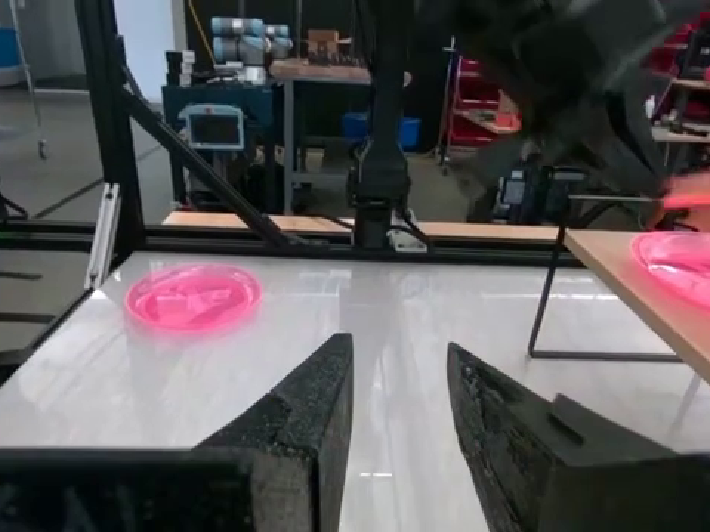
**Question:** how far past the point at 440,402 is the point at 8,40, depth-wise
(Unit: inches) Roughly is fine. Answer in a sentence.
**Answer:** The difference in camera distance, the point at 8,40 minus the point at 440,402, is 111 inches.

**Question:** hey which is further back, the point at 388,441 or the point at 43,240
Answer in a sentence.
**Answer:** Between the point at 388,441 and the point at 43,240, the more distant from the lens is the point at 43,240.

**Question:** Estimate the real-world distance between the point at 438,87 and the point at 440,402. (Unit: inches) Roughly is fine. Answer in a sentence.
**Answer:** As the crow flies, the point at 438,87 to the point at 440,402 is 146 inches.

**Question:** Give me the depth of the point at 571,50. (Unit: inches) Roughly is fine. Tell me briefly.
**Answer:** The point at 571,50 is at a depth of 11 inches.

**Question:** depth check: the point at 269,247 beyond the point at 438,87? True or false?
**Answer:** false

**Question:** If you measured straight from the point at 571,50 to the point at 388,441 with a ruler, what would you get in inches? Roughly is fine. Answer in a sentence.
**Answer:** The straight-line distance between the point at 571,50 and the point at 388,441 is 12 inches.

